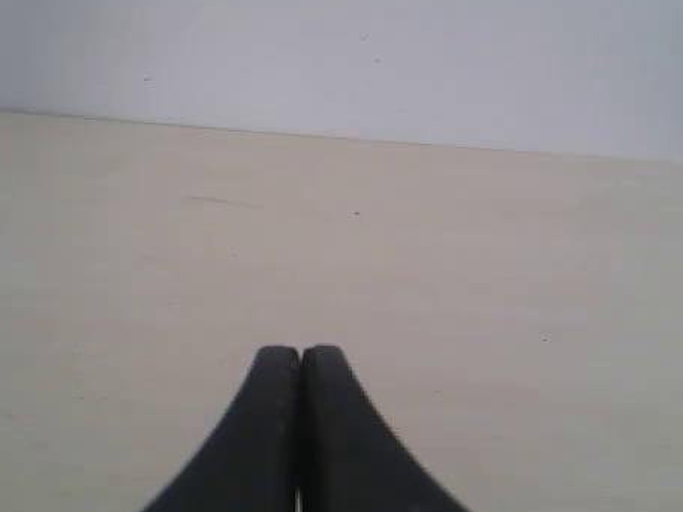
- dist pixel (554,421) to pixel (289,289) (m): 0.179
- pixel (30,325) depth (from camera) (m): 0.429
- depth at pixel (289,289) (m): 0.491
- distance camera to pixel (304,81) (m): 0.672
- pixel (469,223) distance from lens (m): 0.593
